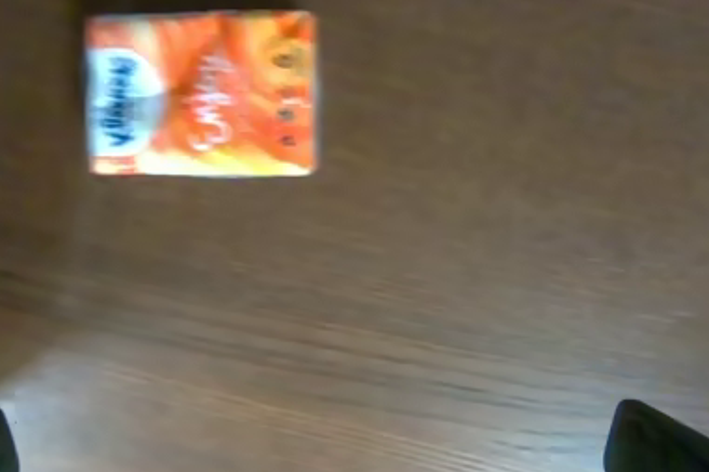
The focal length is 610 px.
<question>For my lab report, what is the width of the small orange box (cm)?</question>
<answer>5.2 centimetres.</answer>
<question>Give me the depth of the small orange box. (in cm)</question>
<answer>19.4 centimetres.</answer>
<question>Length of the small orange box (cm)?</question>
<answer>7.5 centimetres.</answer>
